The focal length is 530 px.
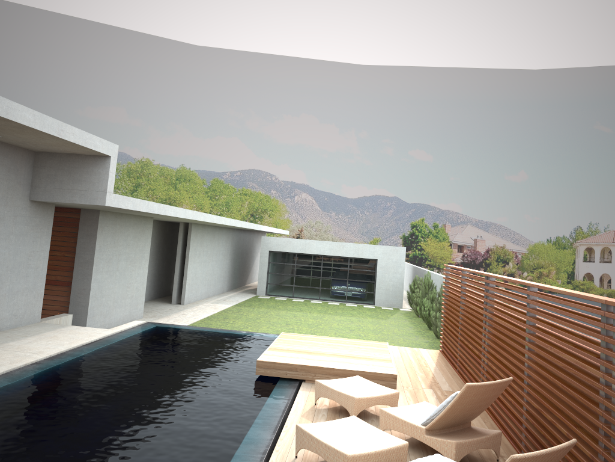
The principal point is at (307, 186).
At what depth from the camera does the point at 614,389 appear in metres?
3.61

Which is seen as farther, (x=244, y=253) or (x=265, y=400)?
(x=244, y=253)

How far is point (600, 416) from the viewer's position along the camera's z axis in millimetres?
3782

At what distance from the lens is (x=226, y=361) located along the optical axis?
8475 mm

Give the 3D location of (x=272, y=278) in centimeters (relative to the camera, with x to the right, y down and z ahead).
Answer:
(-166, 435, 2515)

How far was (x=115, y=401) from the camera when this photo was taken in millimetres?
6101

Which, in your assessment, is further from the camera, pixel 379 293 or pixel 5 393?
pixel 379 293

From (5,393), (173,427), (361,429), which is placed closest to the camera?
(361,429)

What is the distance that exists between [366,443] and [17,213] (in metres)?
7.79

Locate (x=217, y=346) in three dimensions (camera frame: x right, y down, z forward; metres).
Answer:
(-1.62, 2.87, 9.52)

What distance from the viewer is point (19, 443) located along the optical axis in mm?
4766

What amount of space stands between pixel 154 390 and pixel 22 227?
489cm

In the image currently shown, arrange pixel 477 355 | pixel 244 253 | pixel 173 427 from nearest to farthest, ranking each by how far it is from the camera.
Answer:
pixel 173 427 → pixel 477 355 → pixel 244 253

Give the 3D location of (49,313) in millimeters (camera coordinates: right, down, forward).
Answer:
(-6174, 3028, 12703)

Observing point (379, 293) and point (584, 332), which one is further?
point (379, 293)

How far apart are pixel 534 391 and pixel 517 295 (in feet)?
3.65

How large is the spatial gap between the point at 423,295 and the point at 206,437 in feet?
50.9

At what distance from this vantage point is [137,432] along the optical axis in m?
5.23

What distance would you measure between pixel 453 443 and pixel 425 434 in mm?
344

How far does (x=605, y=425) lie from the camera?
369 centimetres

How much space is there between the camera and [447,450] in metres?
4.87

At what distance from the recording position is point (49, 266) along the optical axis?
12.8 meters

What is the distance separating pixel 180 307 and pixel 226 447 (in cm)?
1423
